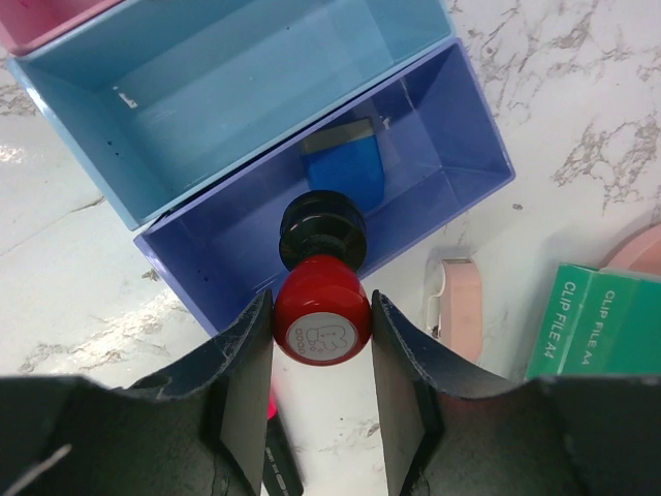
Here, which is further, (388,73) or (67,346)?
(67,346)

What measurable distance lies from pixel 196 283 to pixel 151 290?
7.2cm

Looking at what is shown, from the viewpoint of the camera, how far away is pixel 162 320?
0.252m

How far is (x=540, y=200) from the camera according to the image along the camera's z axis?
28.8 cm

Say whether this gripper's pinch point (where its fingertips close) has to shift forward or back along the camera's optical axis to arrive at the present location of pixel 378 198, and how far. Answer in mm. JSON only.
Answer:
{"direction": "forward", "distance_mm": 89}

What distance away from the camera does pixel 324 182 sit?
0.745 feet

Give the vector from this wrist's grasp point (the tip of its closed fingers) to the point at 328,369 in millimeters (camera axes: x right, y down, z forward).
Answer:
(2, 63, 133)

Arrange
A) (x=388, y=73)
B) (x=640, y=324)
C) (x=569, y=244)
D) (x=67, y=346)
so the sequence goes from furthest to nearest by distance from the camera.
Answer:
1. (x=569, y=244)
2. (x=640, y=324)
3. (x=67, y=346)
4. (x=388, y=73)

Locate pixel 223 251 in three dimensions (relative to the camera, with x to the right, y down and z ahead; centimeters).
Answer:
(-6.4, 0.2, 24.7)

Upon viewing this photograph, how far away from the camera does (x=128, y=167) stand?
197 mm

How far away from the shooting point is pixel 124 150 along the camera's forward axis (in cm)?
20.9

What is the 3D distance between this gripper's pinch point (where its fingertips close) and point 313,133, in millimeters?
110

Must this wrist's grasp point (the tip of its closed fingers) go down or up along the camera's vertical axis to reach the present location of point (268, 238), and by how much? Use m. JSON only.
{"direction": "up", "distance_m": 0.027}

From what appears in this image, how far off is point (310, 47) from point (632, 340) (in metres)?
0.284

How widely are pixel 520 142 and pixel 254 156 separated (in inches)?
7.64

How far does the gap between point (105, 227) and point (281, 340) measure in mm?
159

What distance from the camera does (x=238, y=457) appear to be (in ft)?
0.259

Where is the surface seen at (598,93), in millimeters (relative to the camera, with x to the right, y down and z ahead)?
(190, -109, 280)

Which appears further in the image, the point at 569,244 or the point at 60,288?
the point at 569,244

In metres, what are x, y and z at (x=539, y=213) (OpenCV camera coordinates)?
(0.153, -0.026, 0.290)

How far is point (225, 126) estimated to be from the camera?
0.232 metres

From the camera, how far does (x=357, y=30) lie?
0.774ft

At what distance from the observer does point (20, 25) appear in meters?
0.156

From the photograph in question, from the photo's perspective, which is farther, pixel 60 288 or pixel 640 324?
pixel 640 324

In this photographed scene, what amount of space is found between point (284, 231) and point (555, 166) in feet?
0.712

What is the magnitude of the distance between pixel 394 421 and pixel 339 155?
16.2 centimetres

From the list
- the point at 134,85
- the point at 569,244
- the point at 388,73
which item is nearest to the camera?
the point at 388,73
